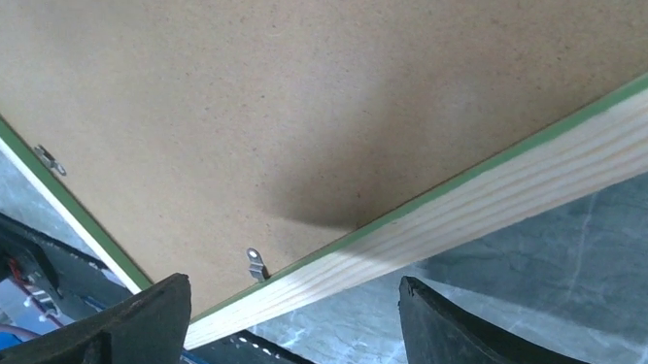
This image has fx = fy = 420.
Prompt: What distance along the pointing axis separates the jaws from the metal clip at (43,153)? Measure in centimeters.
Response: Around 11.3 cm.

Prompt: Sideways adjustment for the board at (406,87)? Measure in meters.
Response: 0.031 m right.

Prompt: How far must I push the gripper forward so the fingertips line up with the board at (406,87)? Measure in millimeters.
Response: Around 18 mm.

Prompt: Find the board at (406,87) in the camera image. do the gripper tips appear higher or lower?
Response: Lower.

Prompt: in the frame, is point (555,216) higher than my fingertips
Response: Yes.

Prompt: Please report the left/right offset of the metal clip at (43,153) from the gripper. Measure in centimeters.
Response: 15.4 cm left.

